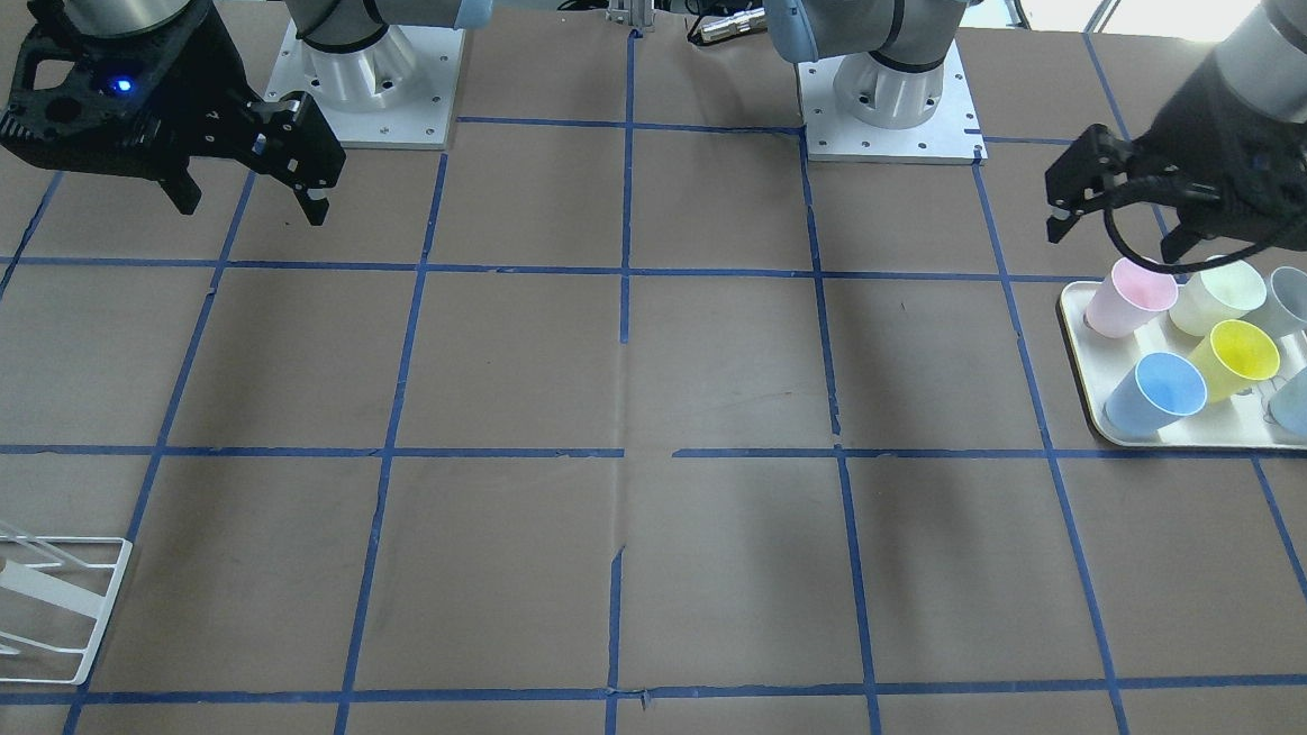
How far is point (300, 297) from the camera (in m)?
0.933
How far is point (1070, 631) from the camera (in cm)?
78.1
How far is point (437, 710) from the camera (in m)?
0.718
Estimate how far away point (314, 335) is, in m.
0.906
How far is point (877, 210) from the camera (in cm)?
103.7
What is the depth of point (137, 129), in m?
0.388
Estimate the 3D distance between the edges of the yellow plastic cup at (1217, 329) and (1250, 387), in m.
0.073
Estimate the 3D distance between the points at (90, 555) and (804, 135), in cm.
95.2
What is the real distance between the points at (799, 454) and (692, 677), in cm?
25.6
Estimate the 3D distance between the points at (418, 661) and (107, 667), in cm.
28.2
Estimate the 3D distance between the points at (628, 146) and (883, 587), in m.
0.648
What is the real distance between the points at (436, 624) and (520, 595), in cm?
8.3
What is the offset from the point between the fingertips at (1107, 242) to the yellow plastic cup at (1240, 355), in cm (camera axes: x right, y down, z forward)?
30.9, 9.4, 29.2
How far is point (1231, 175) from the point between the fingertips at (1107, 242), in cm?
13.3
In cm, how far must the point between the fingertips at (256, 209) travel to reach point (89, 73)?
17.5
